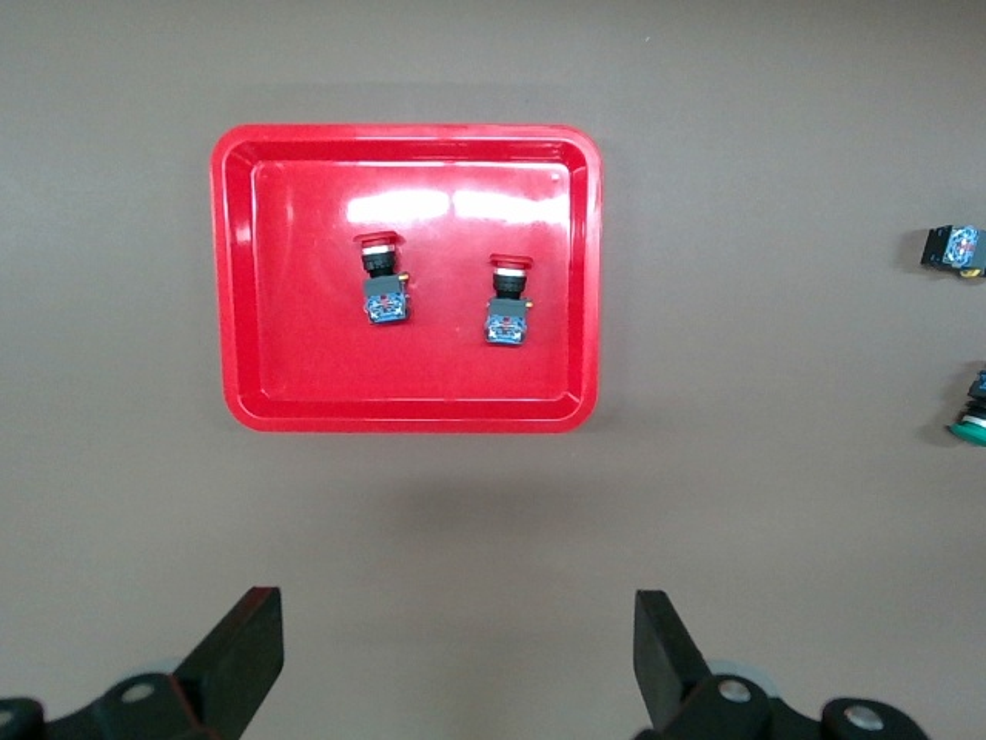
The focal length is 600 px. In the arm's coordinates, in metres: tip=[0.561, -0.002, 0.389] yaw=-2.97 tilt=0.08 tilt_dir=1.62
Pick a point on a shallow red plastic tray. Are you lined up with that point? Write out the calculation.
Shallow red plastic tray: pixel (467, 193)
Going straight down, the gripper lands at: (491, 371)
Offset right in the picture ~ -0.017 m
Offset up in the picture ~ 0.160 m
Picture right, in the arm's axes = (cos(yaw), sin(yaw)) = (cos(-2.97), sin(-2.97)) = (-0.985, -0.171)
Picture up, in the arm's axes = (-sin(yaw), cos(yaw)) = (0.171, -0.985)
Move = offset right * picture right + offset up * picture up = -0.017 * (-0.985, -0.171) + 0.160 * (0.171, -0.985) = (0.044, -0.155) m
Goal = tip + move = (0.561, -0.002) + (0.044, -0.155) = (0.605, -0.157) m
Distance to move = sqrt(0.044**2 + (-0.155)**2) = 0.161 m
Lined up (within 0.02 m)? 0.161 >= 0.02, so no
